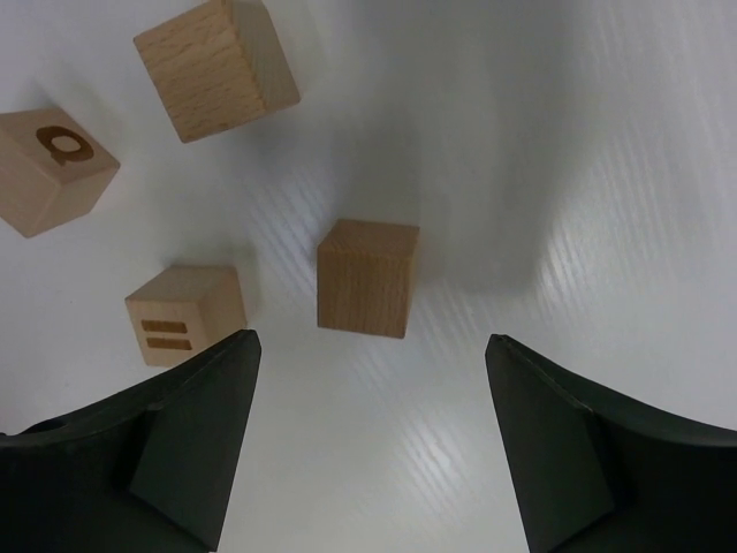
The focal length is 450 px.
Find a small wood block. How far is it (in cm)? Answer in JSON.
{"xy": [188, 308], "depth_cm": 15.8}
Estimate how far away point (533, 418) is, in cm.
10.6
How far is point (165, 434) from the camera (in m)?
0.086
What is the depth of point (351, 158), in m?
0.154
